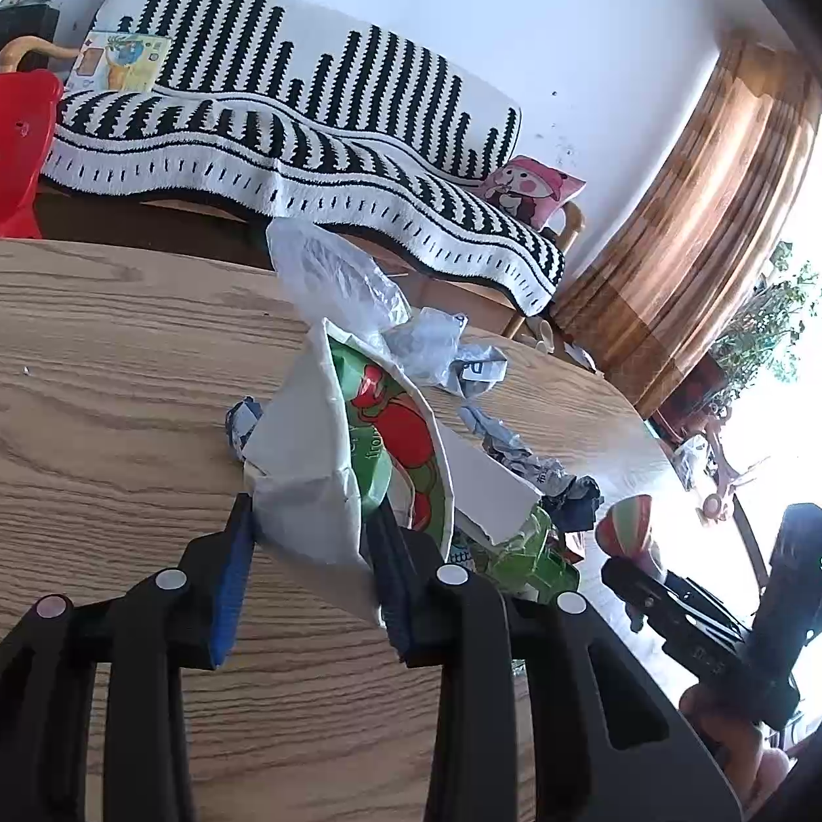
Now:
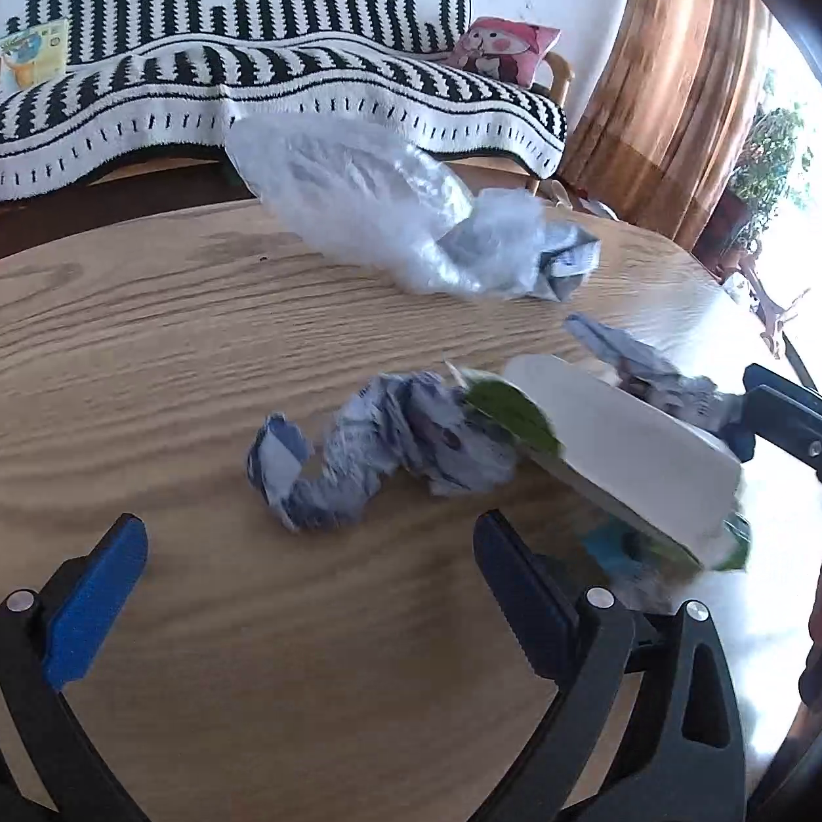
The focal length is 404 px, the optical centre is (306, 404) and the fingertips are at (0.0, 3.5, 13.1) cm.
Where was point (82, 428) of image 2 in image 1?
[122, 372]
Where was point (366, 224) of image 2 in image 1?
[337, 310]
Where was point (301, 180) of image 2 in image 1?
[307, 271]
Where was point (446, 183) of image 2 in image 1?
[395, 297]
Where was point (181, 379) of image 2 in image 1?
[193, 366]
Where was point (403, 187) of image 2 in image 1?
[367, 293]
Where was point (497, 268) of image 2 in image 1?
[419, 363]
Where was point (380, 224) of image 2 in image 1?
[346, 313]
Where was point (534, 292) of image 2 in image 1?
[446, 387]
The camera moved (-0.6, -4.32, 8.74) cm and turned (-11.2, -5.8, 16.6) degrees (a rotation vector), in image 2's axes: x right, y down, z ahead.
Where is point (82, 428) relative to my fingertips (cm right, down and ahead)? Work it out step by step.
Same point in image 1: (122, 372)
Lens distortion: large, but it mostly cancels out here
Corrected for the turn = (122, 372) rotated by (11.2, 5.8, -16.6) degrees = (153, 342)
Disparity in y = 342 - 428 = -86 px
Pixels from centre = 342 - 404 = -62 px
Depth = (focal length * move down - pixels from centre * move ahead) / disparity = (404 * (-4.32) - (-62) * 8.74) / (-86) = (-1745.28 - (-541.88)) / (-86) = -1203.4 / (-86) = 14.0 cm
Right of the camera ~ -8.7 cm
Down from the camera ~ 0.9 cm
Offset = (right, down, depth) - fingertips = (-8.7, 0.9, 14.0) - (0.0, 3.5, 13.1) = (-8.7, -2.6, 0.9) cm
Is that point where the fingertips would close? no
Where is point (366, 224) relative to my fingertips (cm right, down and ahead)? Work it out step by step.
Same point in image 1: (337, 310)
Lens distortion: too large to triangulate
Depth ~ 16.9 cm
Right of the camera ~ 2.7 cm
Down from the camera ~ -8.2 cm
Offset = (right, down, depth) - fingertips = (2.7, -8.2, 16.9) - (0.0, 3.5, 13.1) = (2.7, -11.7, 3.8) cm
Is that point where the fingertips would close? no
